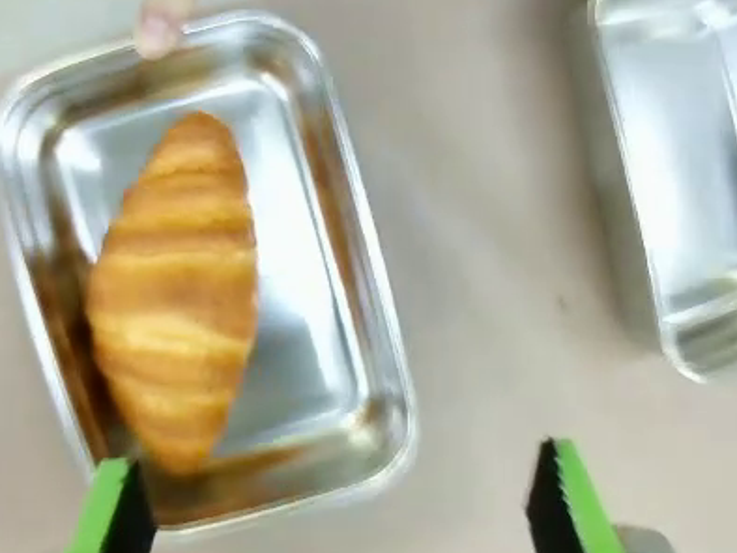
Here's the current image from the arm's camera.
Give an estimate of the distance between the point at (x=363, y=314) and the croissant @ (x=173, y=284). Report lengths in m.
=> ~0.084 m
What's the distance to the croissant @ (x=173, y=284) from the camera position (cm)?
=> ~24.0 cm
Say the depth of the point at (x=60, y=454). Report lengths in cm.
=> ~28.6 cm
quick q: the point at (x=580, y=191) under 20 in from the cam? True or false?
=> true
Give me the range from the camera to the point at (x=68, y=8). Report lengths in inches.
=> ~42.7 in
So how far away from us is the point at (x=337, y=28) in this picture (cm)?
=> ~28.4 cm
